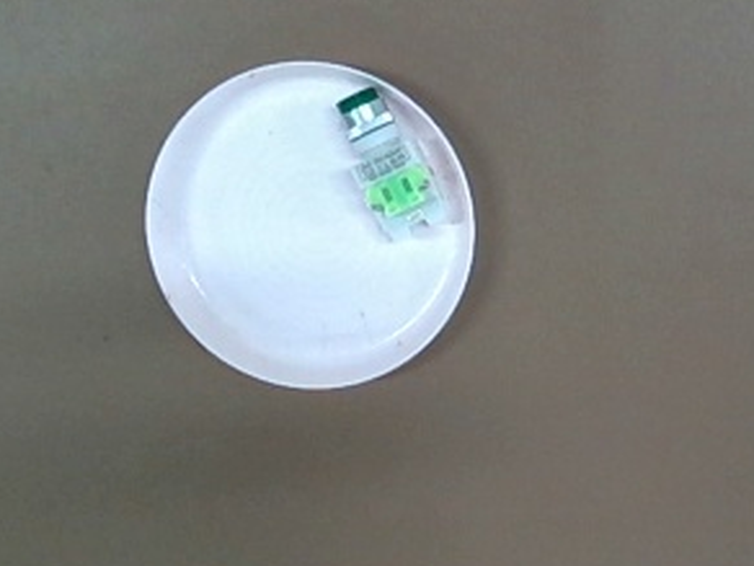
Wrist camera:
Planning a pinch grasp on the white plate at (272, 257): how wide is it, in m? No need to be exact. ~0.18 metres
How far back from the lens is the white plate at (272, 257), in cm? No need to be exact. ~58 centimetres
